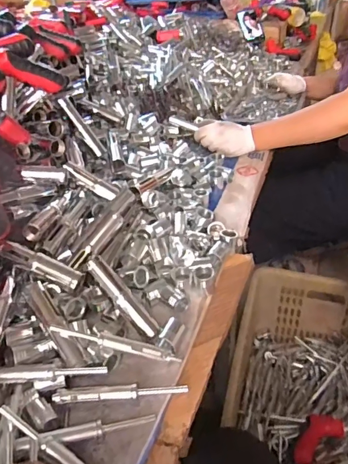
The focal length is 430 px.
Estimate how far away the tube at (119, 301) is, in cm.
55.2
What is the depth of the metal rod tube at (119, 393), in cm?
47.9
